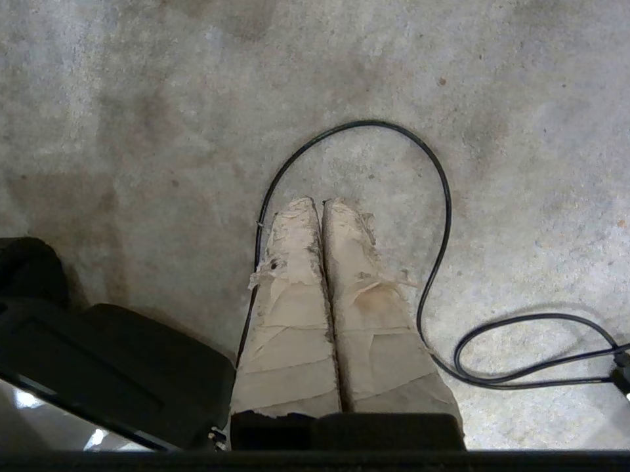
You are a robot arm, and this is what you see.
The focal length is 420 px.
From the lens, pixel (575,323) is about 51.9 cm away.
The estimated depth of pixel (2,356) from the camera is 24.9 cm.
Pixel (24,349) sits 26.3 cm from the camera.
Measured from the camera, pixel (468,231) is 47.4 cm away.
From where the picture was taken, pixel (60,35) is about 39.5 cm away.
The vector from pixel (371,68) to pixel (468,231) has a length of 20.2 cm.
